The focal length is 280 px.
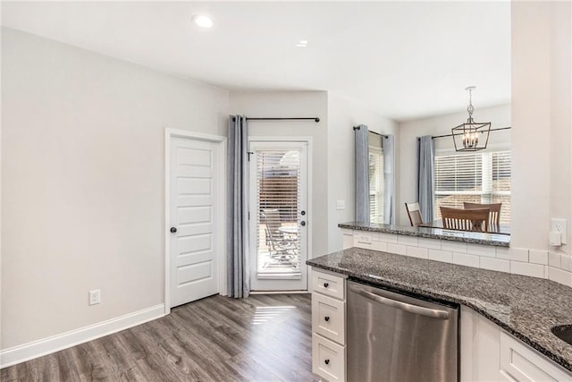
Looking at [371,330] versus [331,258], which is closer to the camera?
[371,330]

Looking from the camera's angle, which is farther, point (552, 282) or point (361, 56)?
point (361, 56)

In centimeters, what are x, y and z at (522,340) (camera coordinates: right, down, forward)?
(84, 53, 101)

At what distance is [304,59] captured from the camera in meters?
2.89

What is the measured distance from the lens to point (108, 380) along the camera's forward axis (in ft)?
6.81

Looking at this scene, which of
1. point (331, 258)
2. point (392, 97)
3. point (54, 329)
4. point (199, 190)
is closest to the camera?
point (331, 258)

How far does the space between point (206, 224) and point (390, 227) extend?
7.64 ft

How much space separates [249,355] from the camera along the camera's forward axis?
7.79 feet

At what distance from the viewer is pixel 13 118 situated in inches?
89.7

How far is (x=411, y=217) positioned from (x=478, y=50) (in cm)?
202

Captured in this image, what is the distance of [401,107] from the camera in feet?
15.7

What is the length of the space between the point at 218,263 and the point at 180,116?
1.92m

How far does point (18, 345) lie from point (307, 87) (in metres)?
3.82

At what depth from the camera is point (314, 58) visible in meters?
2.88

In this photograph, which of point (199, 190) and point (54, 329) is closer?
point (54, 329)

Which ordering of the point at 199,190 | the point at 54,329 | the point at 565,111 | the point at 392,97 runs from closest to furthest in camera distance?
the point at 565,111
the point at 54,329
the point at 199,190
the point at 392,97

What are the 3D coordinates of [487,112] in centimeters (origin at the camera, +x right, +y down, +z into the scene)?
(342, -134, 481)

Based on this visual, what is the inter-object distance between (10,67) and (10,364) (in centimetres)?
237

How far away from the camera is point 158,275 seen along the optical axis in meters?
3.16

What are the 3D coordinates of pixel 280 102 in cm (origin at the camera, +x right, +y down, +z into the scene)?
(-8, -120, 383)

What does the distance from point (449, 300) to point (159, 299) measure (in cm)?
292

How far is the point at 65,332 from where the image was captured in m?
2.53

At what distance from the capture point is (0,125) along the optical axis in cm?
222
